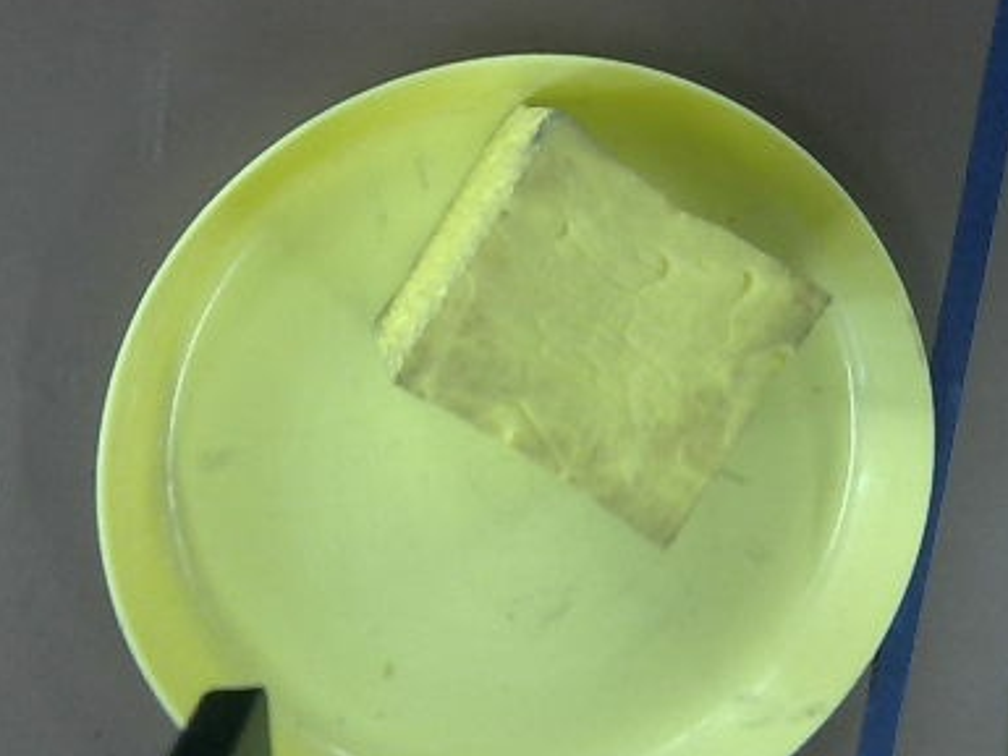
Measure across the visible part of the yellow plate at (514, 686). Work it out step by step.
True size ≈ 18.6 cm
Edges: (216, 200), (820, 721)
Size in pixels = √((820 − 216)² + (721 − 200)²) = 798 px
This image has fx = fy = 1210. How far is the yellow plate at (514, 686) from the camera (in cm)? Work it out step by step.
Distance from the camera = focal length × true size ÷ size in pixels = 1210 × 18.6 ÷ 798 = 28.2 cm
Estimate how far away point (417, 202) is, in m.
0.265
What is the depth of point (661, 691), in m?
0.294
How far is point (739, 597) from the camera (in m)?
0.295
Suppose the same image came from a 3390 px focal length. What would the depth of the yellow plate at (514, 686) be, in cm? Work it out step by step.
Distance from the camera = focal length × true size ÷ size in pixels = 3390 × 18.6 ÷ 798 = 79.0 cm
